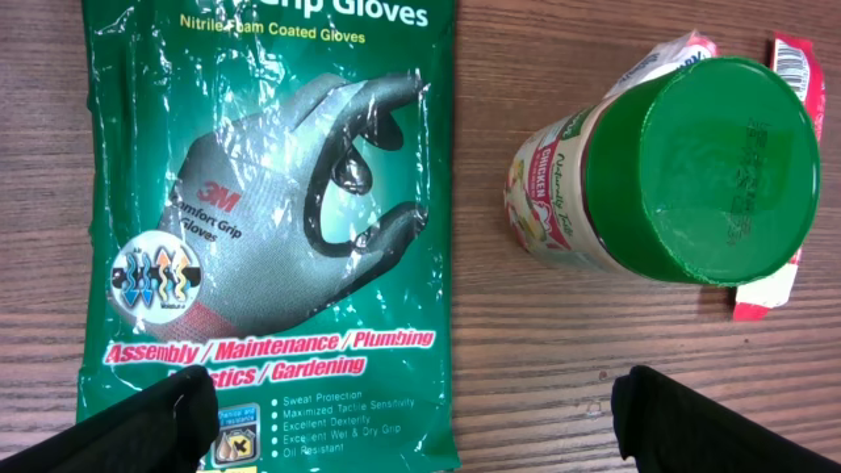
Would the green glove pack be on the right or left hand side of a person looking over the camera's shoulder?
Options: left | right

left

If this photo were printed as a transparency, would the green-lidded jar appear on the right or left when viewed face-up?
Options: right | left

right

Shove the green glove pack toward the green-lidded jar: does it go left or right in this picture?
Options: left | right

right

